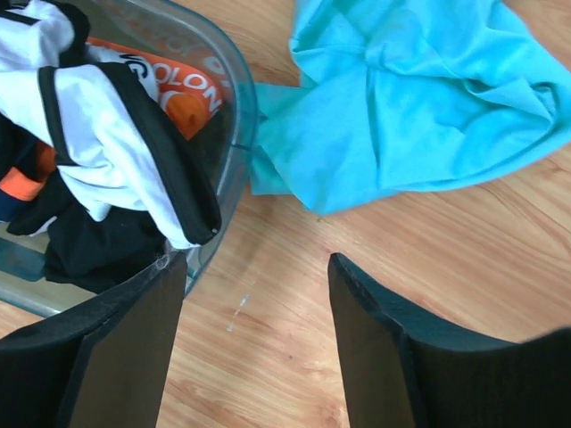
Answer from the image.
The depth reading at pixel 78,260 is 27.9 cm.
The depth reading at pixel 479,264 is 36.5 cm.
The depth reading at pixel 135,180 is 25.1 cm.
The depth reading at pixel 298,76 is 35.2 cm.
